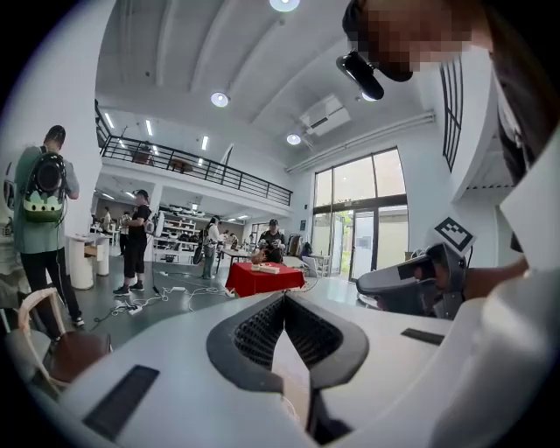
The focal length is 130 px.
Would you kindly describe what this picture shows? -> The picture shows a fisheye view past a dark gripper into a bright, high-ceilinged room with several people, a table covered in red cloth, tall windows and an upper balcony.
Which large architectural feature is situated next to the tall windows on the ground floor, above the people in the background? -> A balcony with a dark railing is situated above the people in the background.
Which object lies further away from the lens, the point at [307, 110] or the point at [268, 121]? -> the point at [268, 121]
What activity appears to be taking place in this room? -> People appear to be working with handheld or wearable equipment, possibly to record or test gripper demonstrations.
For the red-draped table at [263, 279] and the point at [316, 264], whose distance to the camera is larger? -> the point at [316, 264]
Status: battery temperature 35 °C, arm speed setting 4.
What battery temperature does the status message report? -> The reported battery temperature is 35 °C.
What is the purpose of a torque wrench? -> A torque wrench is used to tighten a fastener to a specified torque.
